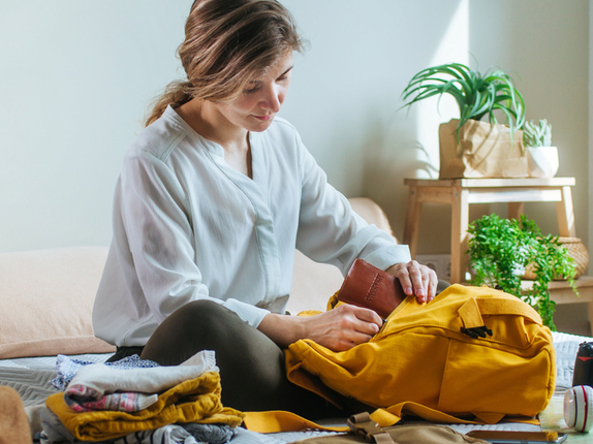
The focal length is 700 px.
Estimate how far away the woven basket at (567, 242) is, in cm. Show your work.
Opposite edges: (526, 266), (588, 264)
Real size: about 21.1 cm
Size in pixels = sqrt((588 - 526)^2 + (266 - 264)^2) = 62 px
Depth = focal length * real size / size in pixels = 700 * 21.1 / 62 = 238.2 cm
